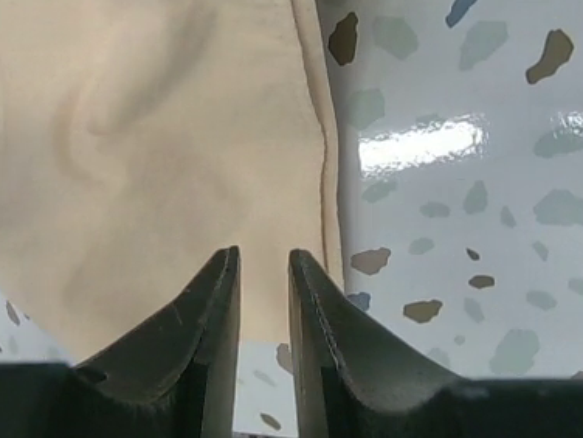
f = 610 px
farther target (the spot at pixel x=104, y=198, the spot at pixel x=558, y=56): The spot at pixel x=104, y=198
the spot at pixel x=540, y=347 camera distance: 25.1 cm
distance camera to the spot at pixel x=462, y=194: 23.8 cm
